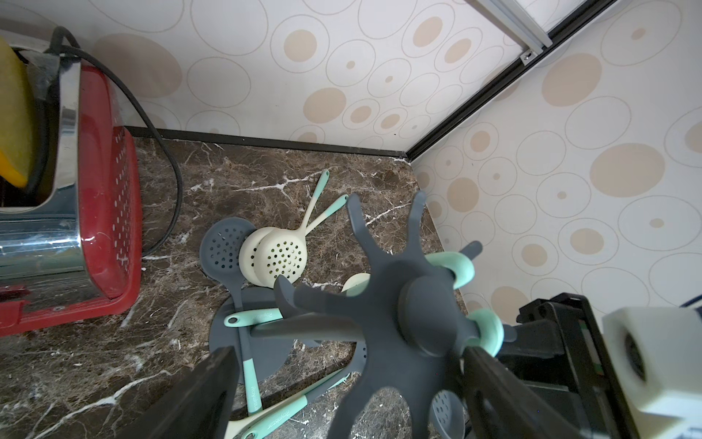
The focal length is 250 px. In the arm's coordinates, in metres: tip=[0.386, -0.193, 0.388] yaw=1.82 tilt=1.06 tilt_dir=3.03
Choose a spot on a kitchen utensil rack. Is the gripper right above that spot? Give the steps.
Kitchen utensil rack: at (418, 315)
Spot straight below the gripper: (219, 357)
Gap right in the image: about 0.020 m
Gap up in the image: about 0.014 m
Image right, in the arm's axes = (cos(yaw), sin(yaw)) = (cos(1.82), sin(1.82)) = (-0.247, 0.969)
Image up, in the arm's axes = (-sin(yaw), cos(yaw)) = (-0.969, -0.247)
Move = gap right * image right + gap up * image up = 0.020 * (-0.247, 0.969) + 0.014 * (-0.969, -0.247) = (-0.019, 0.016) m
Target = tip + move = (0.386, -0.193) + (-0.019, 0.016) = (0.367, -0.177) m
Length of the move = sqrt((-0.019)^2 + 0.016^2) = 0.025 m
Lined up (within 0.02 m)? 0.025 >= 0.02, so no
